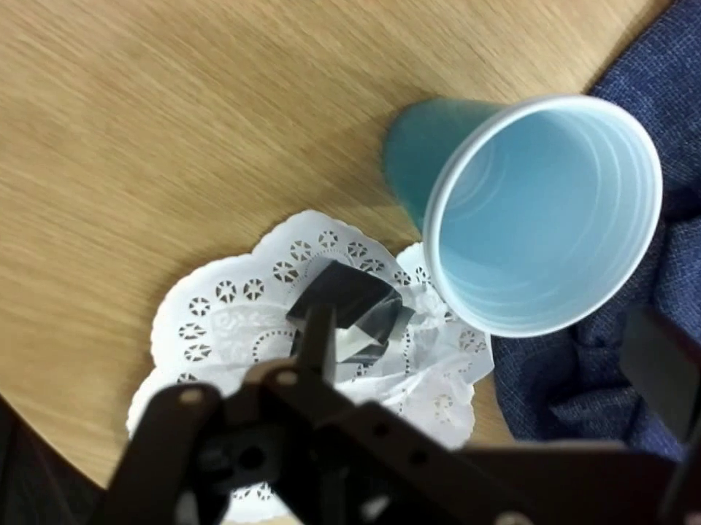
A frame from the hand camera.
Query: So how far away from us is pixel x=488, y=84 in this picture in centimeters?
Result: 30.6cm
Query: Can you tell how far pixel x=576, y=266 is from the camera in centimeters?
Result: 23.5cm
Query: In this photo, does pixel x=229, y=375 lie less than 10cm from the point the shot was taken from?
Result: no
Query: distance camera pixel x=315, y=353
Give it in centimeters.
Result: 12.9cm
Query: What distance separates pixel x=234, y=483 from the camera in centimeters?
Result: 11.6cm
